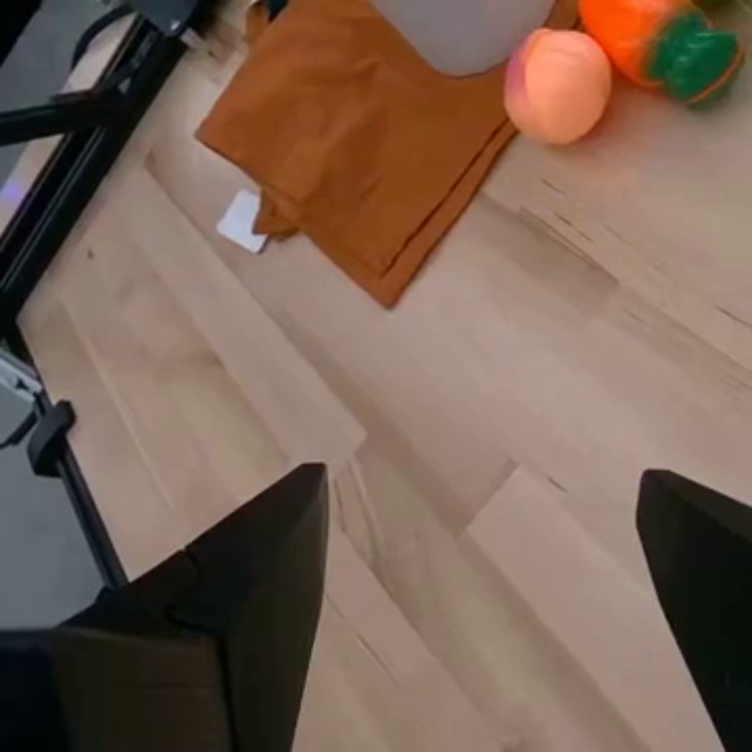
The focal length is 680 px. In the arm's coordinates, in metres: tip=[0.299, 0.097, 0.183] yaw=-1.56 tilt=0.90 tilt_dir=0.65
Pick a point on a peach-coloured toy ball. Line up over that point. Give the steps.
Peach-coloured toy ball: pixel (558, 72)
Where the gripper would land: (742, 560)
Offset right in the image ≈ -0.037 m
Offset up in the image ≈ 0.213 m
Image right, in the arm's axes = (cos(yaw), sin(yaw)) = (cos(-1.56), sin(-1.56)) = (0.011, -1.000)
Image up, in the arm's axes = (-sin(yaw), cos(yaw)) = (1.000, 0.011)
Move = offset right · image right + offset up · image up = -0.037 · (0.011, -1.000) + 0.213 · (1.000, 0.011) = (0.213, 0.039) m
Target = tip + move = (0.299, 0.097) + (0.213, 0.039) = (0.512, 0.136) m
Length of the move = √(0.213² + 0.039²) = 0.217 m
Lined up before moving (within 0.02 m)? 0.217 ≥ 0.02, so no
